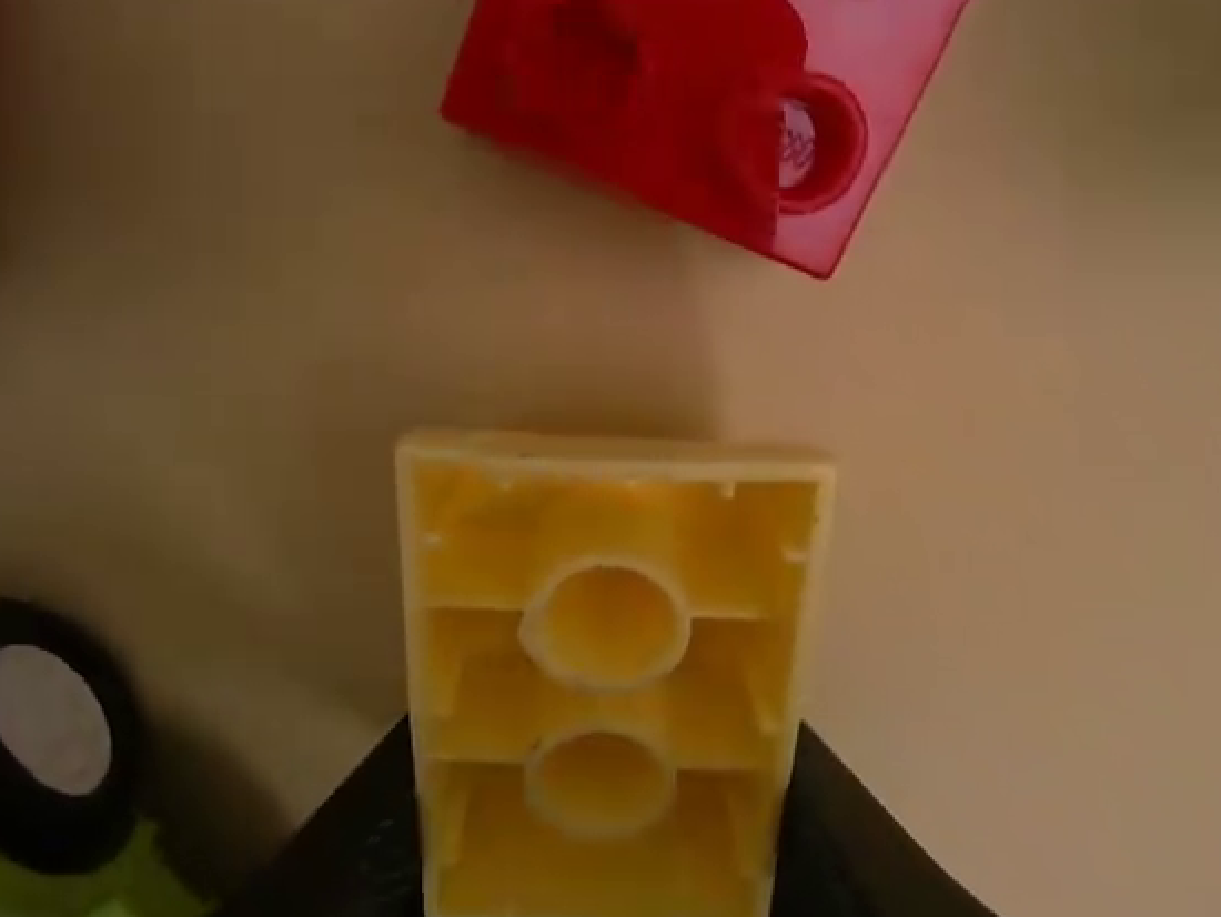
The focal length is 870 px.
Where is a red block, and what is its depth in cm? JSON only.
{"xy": [722, 67], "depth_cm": 6.2}
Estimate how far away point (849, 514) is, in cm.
9.4
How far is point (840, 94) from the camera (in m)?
0.061
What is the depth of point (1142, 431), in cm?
9.2
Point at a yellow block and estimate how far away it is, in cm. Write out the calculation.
Position in the image: (613, 704)
Edges: (407, 676), (798, 690)
Size in the image = sqrt((798 - 407)^2 + (690 - 676)^2) = 391 px
Actual size ≈ 3.3 cm
Depth = focal length * actual size / size in the image = 870 * 3.3 / 391 = 7.3 cm
